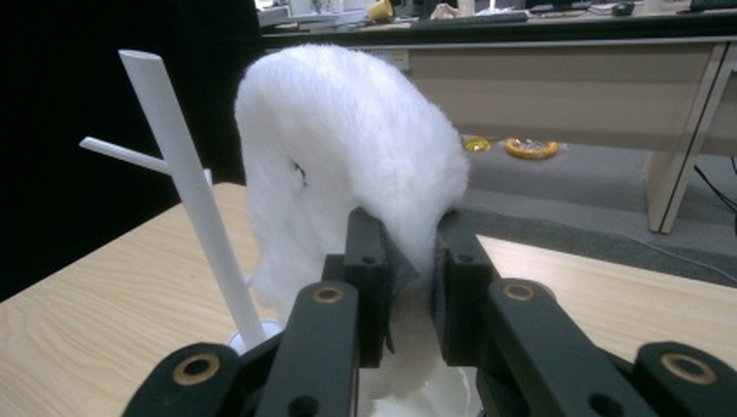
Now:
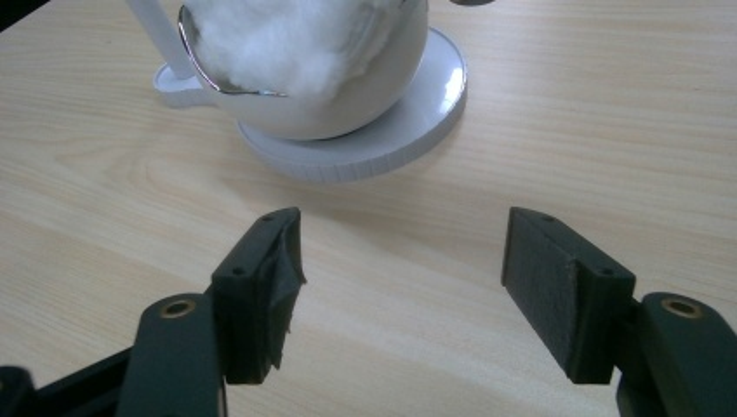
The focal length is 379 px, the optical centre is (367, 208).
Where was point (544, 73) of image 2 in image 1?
out of view
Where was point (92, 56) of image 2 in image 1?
[176, 290]
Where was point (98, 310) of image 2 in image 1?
out of view
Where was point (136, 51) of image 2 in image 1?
[215, 293]
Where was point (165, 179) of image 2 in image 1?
out of view
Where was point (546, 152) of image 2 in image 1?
out of view
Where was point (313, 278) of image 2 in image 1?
out of view
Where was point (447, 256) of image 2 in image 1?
out of view
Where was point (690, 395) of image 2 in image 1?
on the gripper
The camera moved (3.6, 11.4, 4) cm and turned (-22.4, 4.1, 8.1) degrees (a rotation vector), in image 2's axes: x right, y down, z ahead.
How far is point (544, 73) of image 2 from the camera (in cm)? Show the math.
In image 1: out of view, so can't triangulate
Estimated depth ≈ 26.3 cm
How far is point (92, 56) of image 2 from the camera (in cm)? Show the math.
In image 1: (176, 290)
Lens distortion: small
Without the rotation = (176, 290) rotated by (22.4, -4.1, -8.1) degrees = (148, 169)
Shift in y = 169 − 56 = 113 px
Pixels from centre = 169 − 208 = -39 px
Depth = (focal length × move down − pixels from centre × move ahead) / shift = (379 × 11.4 − (-39) × 4) / 113 = (4320.6 − (-156)) / 113 = 4476.6 / 113 = 39.6 cm
